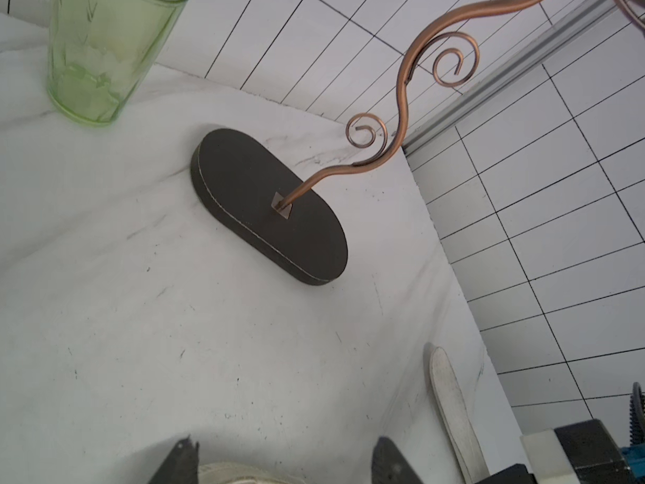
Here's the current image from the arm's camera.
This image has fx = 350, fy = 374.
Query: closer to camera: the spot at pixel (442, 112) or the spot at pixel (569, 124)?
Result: spot at pixel (569, 124)
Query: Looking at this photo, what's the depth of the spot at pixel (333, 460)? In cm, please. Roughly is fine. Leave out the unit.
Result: 35
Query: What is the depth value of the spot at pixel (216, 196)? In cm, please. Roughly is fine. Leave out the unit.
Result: 35
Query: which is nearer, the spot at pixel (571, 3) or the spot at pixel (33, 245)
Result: spot at pixel (33, 245)
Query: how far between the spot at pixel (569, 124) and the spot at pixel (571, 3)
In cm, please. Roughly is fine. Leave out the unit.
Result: 18
